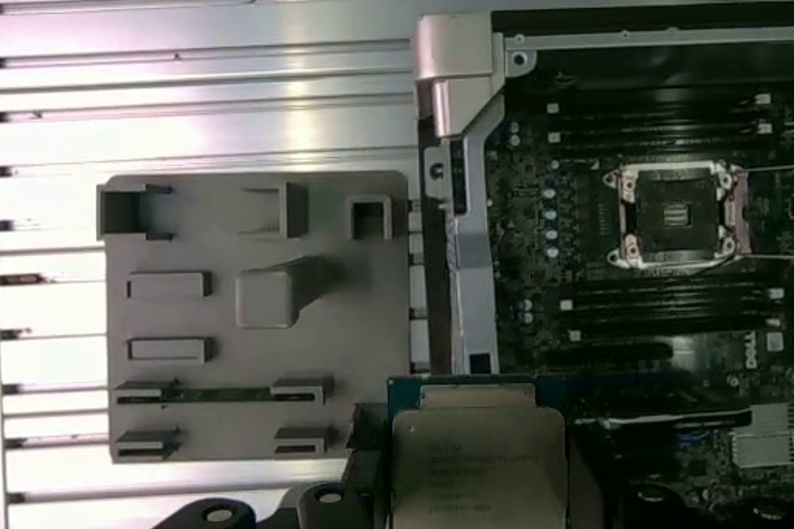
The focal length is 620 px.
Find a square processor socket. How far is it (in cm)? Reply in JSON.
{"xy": [676, 217], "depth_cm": 44.0}
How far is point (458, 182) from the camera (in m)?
0.302
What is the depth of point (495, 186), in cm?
44.0
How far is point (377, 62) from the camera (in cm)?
45.6
